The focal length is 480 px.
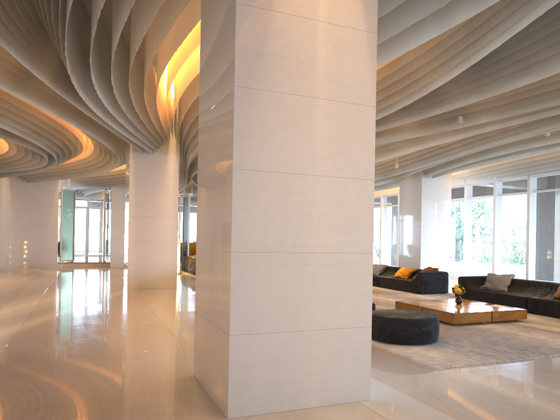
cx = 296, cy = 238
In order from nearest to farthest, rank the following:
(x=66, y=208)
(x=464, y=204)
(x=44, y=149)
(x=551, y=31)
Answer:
(x=551, y=31)
(x=44, y=149)
(x=464, y=204)
(x=66, y=208)

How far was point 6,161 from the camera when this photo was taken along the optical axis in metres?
16.1

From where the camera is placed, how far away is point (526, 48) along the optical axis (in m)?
6.17

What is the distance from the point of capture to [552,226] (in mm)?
14591

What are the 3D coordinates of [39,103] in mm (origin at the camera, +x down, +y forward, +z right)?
(-2275, 8213, -4355)

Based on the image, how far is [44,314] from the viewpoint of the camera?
27.0 feet

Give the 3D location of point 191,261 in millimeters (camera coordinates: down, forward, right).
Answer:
(859, 18010, -3924)

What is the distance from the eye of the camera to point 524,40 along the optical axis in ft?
19.9

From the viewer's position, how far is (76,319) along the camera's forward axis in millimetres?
7803

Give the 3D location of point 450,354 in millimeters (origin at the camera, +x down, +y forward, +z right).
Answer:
(1396, 5802, 1844)

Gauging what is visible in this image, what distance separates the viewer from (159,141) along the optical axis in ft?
40.0

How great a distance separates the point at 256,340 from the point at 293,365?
0.37 m

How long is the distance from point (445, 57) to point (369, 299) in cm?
370

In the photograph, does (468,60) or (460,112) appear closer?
(468,60)

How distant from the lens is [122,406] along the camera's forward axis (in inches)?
152

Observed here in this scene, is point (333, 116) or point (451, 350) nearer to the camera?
point (333, 116)

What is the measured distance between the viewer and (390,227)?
2233 cm

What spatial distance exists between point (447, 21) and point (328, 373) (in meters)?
3.65

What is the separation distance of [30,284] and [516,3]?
1307 centimetres

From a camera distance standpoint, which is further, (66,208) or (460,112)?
(66,208)

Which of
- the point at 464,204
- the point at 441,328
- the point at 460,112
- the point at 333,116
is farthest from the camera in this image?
the point at 464,204

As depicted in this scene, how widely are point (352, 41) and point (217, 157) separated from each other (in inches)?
58.5

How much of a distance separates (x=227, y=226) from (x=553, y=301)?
7487mm
